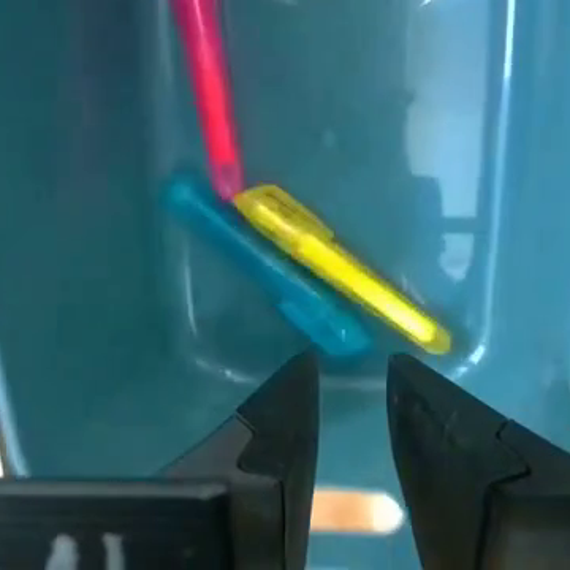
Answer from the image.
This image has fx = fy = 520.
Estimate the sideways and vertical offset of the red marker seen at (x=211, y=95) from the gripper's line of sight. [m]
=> Left by 0.043 m and up by 0.058 m.
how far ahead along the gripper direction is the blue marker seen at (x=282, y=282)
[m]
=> 0.069 m.
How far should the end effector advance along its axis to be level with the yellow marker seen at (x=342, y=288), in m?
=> 0.066 m.
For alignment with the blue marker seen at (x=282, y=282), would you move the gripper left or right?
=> Left.
